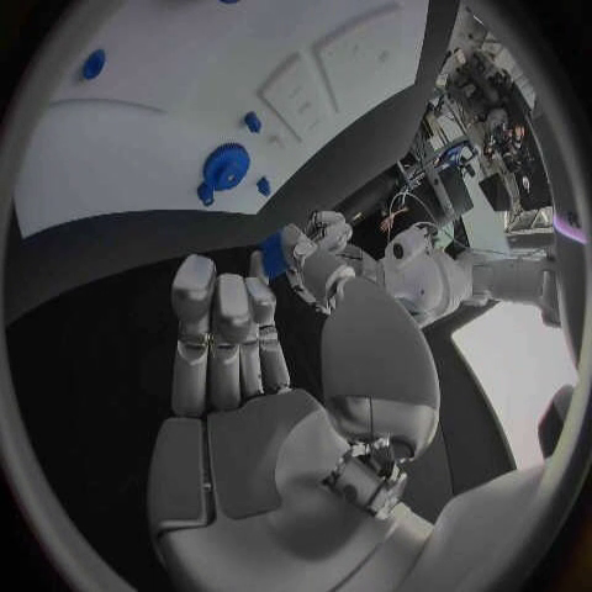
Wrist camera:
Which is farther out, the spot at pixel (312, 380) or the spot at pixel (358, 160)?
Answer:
the spot at pixel (312, 380)
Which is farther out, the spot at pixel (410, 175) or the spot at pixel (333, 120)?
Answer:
the spot at pixel (410, 175)
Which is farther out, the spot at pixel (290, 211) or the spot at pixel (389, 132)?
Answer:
the spot at pixel (290, 211)
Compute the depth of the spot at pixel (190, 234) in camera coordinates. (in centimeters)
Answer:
roughly 26.9 cm
